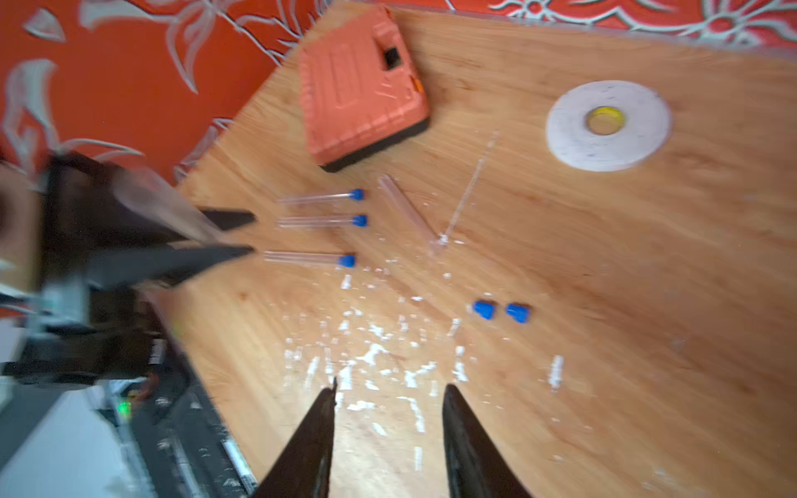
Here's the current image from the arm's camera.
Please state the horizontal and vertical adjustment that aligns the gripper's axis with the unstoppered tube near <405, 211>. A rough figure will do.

Right by 2 centimeters, down by 5 centimeters.

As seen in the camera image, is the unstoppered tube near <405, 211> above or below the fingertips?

Above.

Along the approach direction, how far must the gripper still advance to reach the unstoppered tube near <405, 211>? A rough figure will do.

Approx. 31 centimeters.

